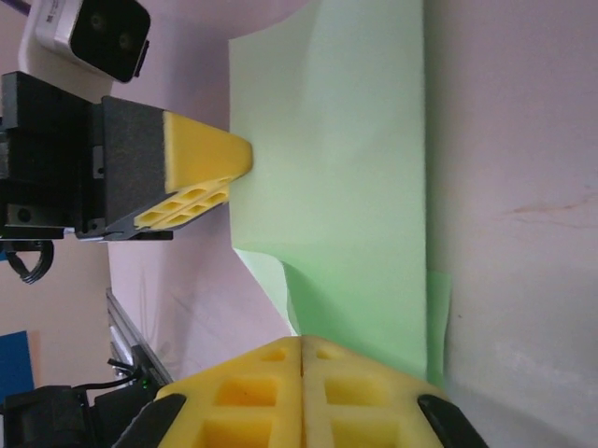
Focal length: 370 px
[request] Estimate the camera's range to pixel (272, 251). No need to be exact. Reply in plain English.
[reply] The camera is separated from pixel (272, 251) by 6 in.
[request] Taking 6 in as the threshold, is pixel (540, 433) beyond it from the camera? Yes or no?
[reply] no
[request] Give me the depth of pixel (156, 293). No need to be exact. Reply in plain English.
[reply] The scene depth at pixel (156, 293) is 16 in.
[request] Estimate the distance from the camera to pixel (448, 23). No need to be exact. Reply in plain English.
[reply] The estimated depth of pixel (448, 23) from the camera is 4 in.
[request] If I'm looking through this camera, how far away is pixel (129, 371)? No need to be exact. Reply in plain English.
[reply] The distance between the lens and pixel (129, 371) is 19 in.
